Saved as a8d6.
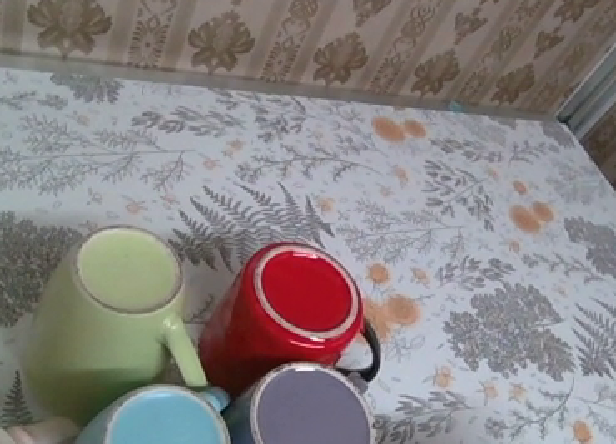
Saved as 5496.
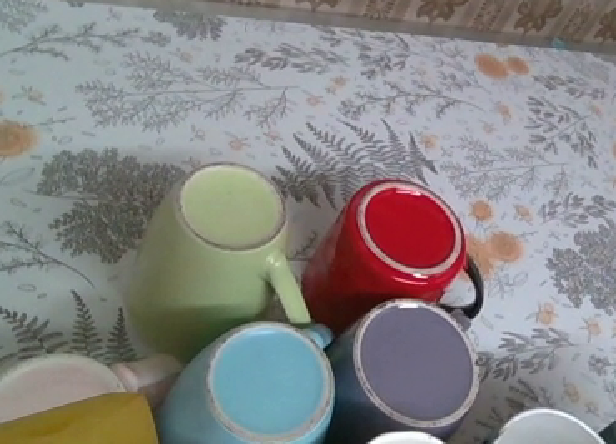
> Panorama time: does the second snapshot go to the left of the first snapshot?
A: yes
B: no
A
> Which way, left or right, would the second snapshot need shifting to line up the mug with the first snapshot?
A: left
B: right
A
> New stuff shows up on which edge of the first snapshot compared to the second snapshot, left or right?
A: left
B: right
B
